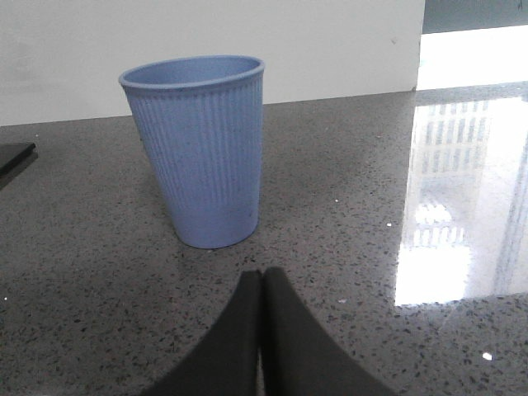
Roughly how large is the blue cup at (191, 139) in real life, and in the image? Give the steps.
Physical span ≈ 12.6 cm
Edge pixels: (191, 58), (191, 246)
Apparent span = 246 - 58 = 188 px
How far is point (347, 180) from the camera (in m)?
0.334
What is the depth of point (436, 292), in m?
0.212
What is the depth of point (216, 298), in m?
0.219
